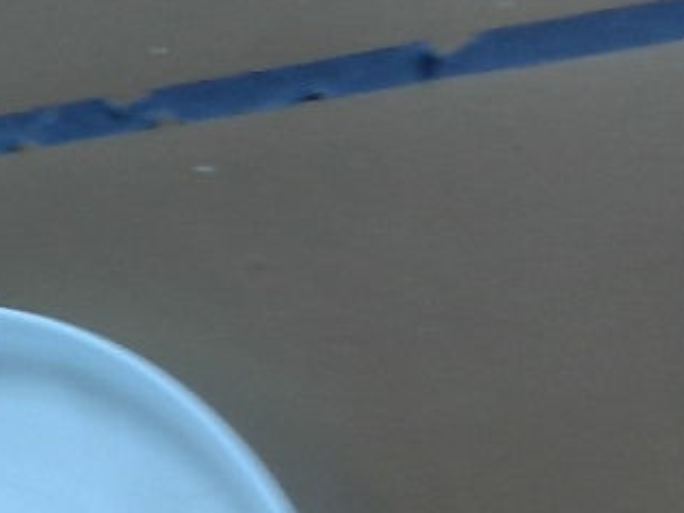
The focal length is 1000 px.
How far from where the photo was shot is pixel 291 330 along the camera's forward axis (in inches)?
9.32

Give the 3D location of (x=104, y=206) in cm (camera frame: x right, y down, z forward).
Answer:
(-5.9, -1.2, 24.9)

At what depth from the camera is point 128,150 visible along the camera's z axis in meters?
0.25

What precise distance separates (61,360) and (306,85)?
0.09 metres

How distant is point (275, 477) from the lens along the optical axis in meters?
0.23

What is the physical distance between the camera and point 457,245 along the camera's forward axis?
0.766 feet

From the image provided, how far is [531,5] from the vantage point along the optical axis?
0.779 feet

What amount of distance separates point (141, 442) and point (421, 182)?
90mm

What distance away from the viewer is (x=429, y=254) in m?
0.23

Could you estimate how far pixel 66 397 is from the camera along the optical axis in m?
0.24

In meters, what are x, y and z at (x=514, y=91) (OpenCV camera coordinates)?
(0.040, -0.038, 0.236)

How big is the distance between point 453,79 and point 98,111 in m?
0.09

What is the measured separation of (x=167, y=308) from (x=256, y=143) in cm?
4.5

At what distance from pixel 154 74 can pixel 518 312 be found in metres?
0.11

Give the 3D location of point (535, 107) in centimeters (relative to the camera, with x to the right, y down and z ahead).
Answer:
(4.5, -3.4, 23.4)

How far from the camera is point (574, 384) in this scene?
226 millimetres

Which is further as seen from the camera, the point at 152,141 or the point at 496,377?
the point at 152,141

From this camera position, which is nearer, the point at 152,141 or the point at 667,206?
the point at 667,206

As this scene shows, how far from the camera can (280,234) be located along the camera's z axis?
0.789 feet

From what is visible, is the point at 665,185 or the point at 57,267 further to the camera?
the point at 57,267

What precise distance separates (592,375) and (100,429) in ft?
0.38
